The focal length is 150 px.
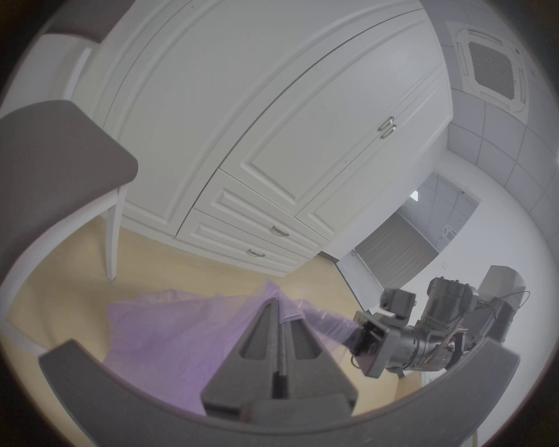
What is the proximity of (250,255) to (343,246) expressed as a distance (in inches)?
73.06

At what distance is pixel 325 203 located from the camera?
0.715 metres

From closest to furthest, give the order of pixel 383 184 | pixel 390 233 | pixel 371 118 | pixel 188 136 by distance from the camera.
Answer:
pixel 188 136 < pixel 371 118 < pixel 383 184 < pixel 390 233

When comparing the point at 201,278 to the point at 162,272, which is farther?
the point at 201,278

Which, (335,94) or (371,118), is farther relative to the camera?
(371,118)

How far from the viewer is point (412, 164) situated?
0.709 m

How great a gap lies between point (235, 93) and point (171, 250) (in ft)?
2.190

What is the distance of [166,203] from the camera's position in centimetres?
46.5

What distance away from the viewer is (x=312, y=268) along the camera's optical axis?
5.383ft

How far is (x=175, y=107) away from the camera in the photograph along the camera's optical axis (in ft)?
0.962

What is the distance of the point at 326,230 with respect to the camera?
33.78 inches

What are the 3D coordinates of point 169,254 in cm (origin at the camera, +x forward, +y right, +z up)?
(57.8, -49.1, -13.7)

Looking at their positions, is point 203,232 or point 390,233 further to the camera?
point 390,233

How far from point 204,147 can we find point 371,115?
63.3 cm

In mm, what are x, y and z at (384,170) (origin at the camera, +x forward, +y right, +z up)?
(680, 557, 287)

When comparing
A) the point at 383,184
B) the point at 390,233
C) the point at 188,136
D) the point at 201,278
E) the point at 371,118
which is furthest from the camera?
the point at 390,233

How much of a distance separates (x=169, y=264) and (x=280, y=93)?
2.470 feet

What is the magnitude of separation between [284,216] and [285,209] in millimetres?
41

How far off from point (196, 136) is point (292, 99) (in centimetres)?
30.8

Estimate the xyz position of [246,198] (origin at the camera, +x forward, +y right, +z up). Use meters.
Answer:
(0.563, -0.126, 0.097)

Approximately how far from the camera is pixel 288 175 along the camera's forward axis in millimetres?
554

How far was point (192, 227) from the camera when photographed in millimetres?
567

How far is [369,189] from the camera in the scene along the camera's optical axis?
74.2 cm
